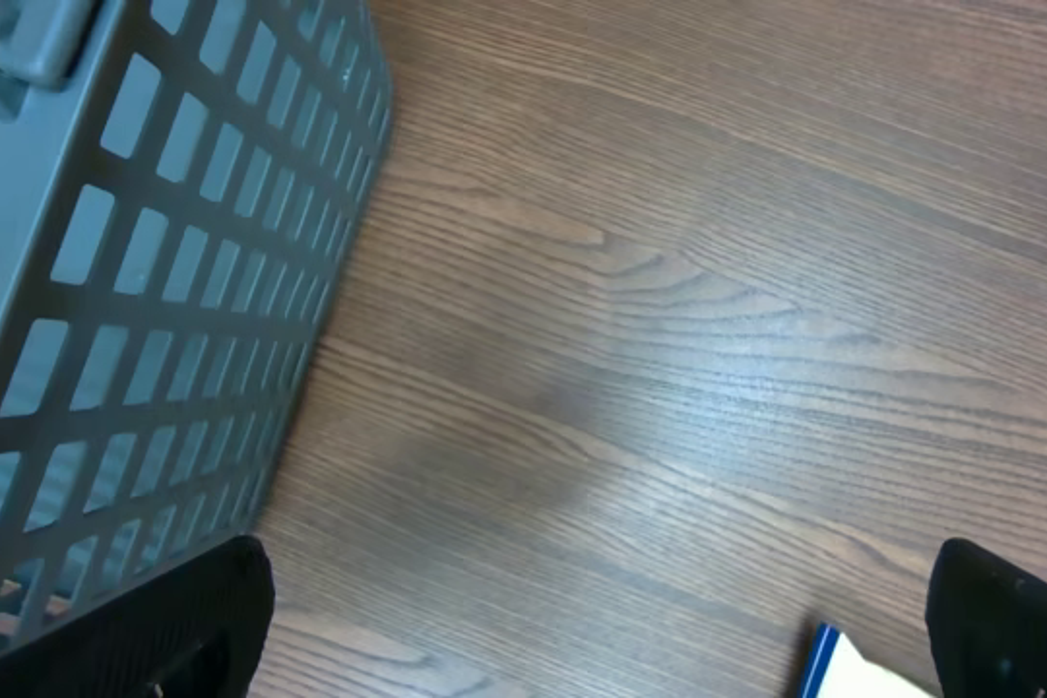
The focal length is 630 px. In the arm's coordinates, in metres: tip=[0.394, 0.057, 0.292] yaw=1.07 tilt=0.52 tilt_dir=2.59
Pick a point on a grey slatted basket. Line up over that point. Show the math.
Grey slatted basket: pixel (171, 175)
Going straight down, the gripper lands at: (571, 436)
Error right in the image ≈ -0.124 m
Error up in the image ≈ 0.092 m
Image right, in the arm's axes = (cos(yaw), sin(yaw)) = (cos(1.07), sin(1.07)) = (0.480, 0.877)
Image up, in the arm's axes = (-sin(yaw), cos(yaw)) = (-0.877, 0.480)
Move = error right × image right + error up × image up = -0.124 × (0.480, 0.877) + 0.092 × (-0.877, 0.480) = (-0.140, -0.065) m
Goal = tip + move = (0.394, 0.057) + (-0.140, -0.065) = (0.254, -0.008) m
Distance to move = √((-0.140)² + (-0.065)²) = 0.154 m
Already lined up (within 0.02 m)? 0.154 ≥ 0.02, so no
